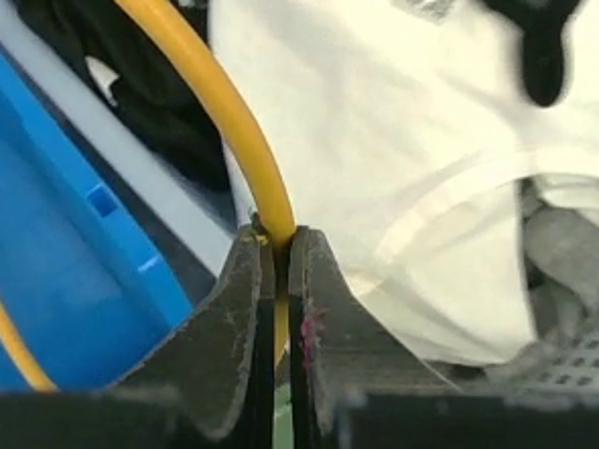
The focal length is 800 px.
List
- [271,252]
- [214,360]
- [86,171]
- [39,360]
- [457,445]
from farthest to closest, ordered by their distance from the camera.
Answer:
[39,360] > [86,171] > [271,252] > [214,360] > [457,445]

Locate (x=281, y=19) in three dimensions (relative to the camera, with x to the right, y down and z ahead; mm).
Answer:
(-7, -79, 300)

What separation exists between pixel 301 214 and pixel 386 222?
35 mm

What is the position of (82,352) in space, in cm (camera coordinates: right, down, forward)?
(-10.5, 6.1, 39.1)

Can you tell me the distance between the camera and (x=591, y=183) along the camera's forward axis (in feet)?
1.145

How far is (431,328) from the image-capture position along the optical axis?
1.100 feet

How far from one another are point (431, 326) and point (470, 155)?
0.247ft

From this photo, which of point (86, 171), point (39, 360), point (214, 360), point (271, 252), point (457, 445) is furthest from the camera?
point (39, 360)

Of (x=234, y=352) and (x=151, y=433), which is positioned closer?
(x=151, y=433)

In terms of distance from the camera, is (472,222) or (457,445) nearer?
(457,445)

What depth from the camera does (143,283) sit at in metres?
0.309

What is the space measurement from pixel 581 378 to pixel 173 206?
172 mm

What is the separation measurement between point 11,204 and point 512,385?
0.259m

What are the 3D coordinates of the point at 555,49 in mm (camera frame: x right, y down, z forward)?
(98, -67, 300)

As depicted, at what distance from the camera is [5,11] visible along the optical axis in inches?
12.91

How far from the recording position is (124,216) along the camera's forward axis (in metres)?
0.299

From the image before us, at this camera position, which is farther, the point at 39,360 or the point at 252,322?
the point at 39,360

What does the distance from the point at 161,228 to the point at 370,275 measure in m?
0.089

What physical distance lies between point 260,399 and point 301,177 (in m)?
0.244

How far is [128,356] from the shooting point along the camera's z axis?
0.393m

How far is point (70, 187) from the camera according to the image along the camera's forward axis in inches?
12.49

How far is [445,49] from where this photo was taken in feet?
0.966

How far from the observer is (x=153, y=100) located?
0.344 meters
